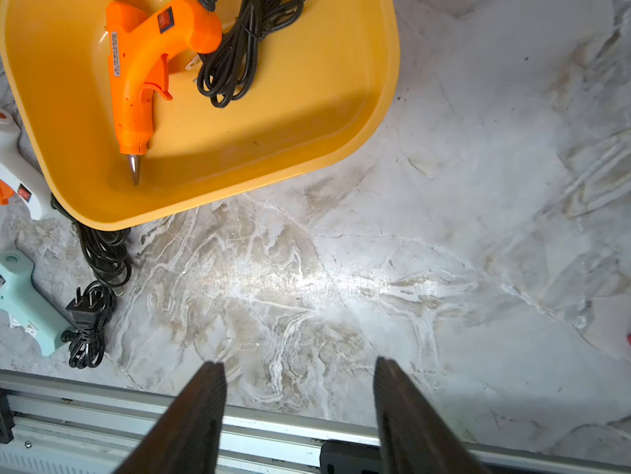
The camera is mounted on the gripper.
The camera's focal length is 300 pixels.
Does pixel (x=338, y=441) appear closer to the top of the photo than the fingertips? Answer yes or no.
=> No
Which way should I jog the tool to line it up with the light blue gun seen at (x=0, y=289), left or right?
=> Left
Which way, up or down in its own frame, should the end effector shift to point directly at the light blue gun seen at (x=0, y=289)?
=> Down
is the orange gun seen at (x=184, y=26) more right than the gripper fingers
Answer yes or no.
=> No
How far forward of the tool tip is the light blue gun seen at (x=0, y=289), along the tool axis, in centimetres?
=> ~18 centimetres
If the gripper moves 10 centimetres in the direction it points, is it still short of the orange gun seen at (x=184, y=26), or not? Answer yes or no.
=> Yes
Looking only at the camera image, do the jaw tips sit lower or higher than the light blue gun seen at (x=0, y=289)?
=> Lower
